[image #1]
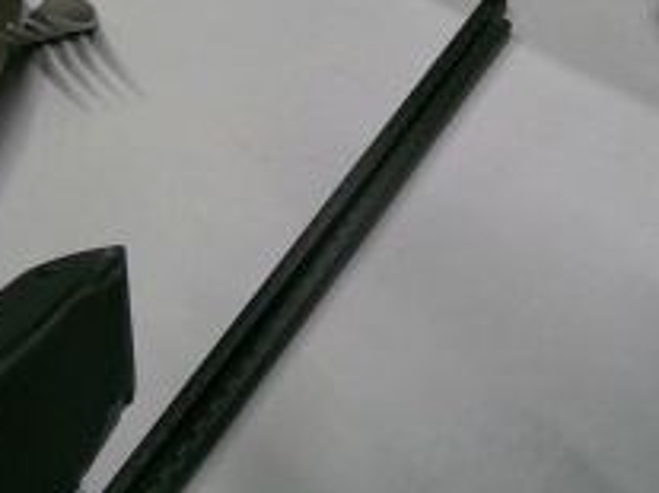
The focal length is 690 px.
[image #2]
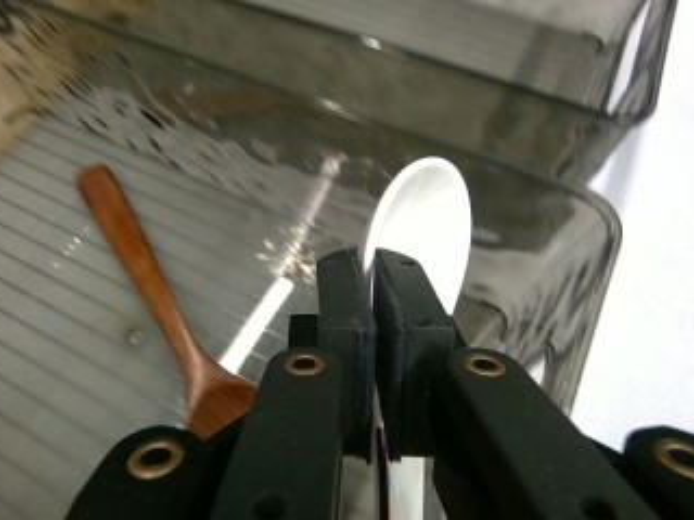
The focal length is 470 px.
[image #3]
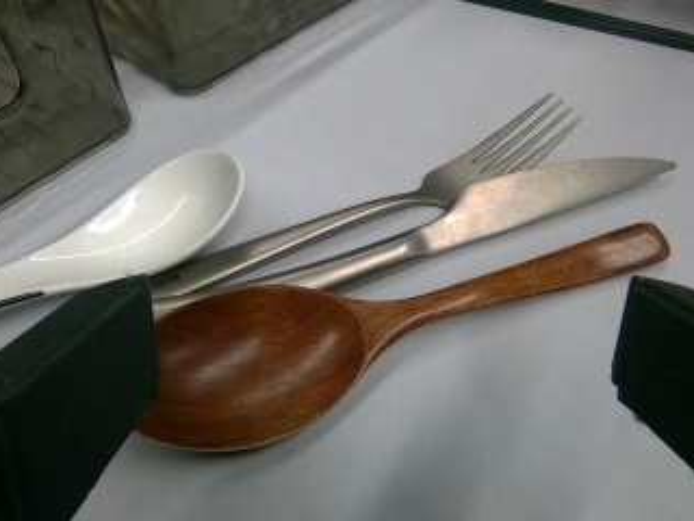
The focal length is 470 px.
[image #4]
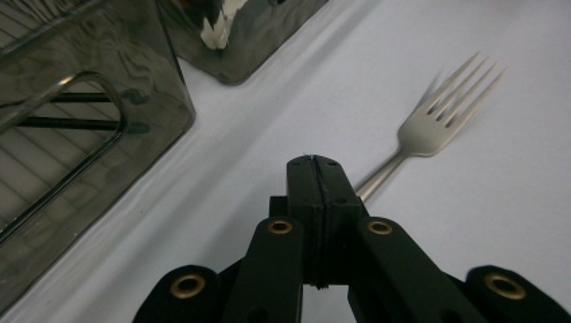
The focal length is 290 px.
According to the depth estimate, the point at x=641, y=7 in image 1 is 20 cm from the camera.
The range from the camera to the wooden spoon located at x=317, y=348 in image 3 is 13 cm.
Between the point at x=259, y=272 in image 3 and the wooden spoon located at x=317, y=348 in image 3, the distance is 4 cm.
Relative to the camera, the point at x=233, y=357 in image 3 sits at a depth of 13 cm.
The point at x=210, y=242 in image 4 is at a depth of 13 cm.
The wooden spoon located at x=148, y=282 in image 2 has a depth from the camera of 18 cm.
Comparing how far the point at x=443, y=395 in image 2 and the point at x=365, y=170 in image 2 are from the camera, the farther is the point at x=365, y=170 in image 2.
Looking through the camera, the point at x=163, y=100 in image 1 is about 20 cm away.
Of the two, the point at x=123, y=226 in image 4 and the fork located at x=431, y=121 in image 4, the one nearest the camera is the point at x=123, y=226 in image 4.
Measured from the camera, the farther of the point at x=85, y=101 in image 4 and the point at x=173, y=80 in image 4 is the point at x=85, y=101 in image 4.
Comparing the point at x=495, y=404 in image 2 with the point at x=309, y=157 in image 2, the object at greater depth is the point at x=309, y=157 in image 2.
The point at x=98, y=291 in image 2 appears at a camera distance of 19 cm.
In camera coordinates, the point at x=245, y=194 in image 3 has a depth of 17 cm.
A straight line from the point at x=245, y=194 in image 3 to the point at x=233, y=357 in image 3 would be 7 cm long.
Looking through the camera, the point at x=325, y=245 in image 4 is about 8 cm away.
